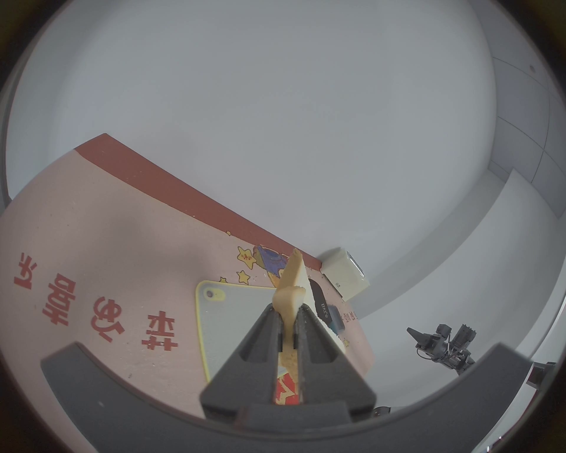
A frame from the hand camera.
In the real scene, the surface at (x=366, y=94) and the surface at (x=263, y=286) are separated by 63 cm, point to point.
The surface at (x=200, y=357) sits 16 cm from the camera.
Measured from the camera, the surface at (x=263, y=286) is 37 cm away.
